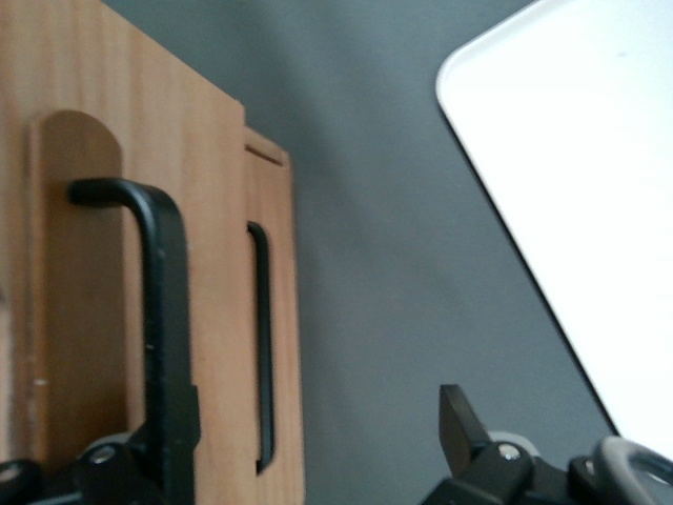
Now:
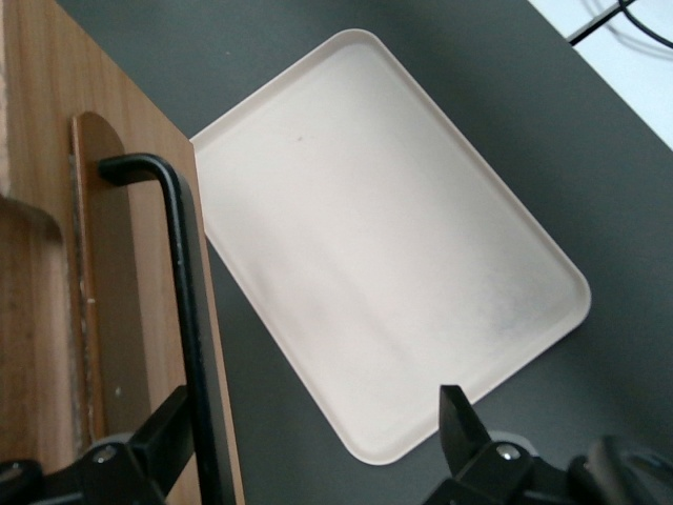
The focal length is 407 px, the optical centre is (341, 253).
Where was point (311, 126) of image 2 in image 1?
[650, 32]
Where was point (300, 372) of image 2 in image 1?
[576, 352]
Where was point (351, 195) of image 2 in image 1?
out of view
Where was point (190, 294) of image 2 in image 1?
moved
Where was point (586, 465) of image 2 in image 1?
on the gripper
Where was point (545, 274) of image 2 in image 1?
out of view
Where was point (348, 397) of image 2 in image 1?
[637, 392]
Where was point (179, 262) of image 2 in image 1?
moved
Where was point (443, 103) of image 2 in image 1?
out of view
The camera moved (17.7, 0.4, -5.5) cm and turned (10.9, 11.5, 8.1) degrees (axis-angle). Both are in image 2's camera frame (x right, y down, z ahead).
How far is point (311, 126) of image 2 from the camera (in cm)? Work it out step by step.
Same point in image 1: (650, 32)
Lens distortion: small
Without the rotation = (650, 32) rotated by (-10.9, -11.5, -8.1) degrees = (497, 113)
Parallax in x = 497 - 311 = 186 px
Pixels from centre = 497 - 341 = 156 px
Depth = (focal length · move right - pixels from centre · move ahead) / parallax = (407 · 17.7 - 156 · (-5.5)) / 186 = (7203.9 - (-858)) / 186 = 8061.9 / 186 = 43.3 cm
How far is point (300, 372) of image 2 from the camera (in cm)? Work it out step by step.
Same point in image 1: (576, 352)
Lens distortion: small
Without the rotation = (576, 352) rotated by (-10.9, -11.5, -8.1) degrees = (503, 397)
Parallax in x = 503 - 300 = 203 px
Pixels from centre = 503 - 341 = 162 px
Depth = (focal length · move right - pixels from centre · move ahead) / parallax = (407 · 17.7 - 162 · (-5.5)) / 203 = (7203.9 - (-891)) / 203 = 8094.9 / 203 = 39.9 cm
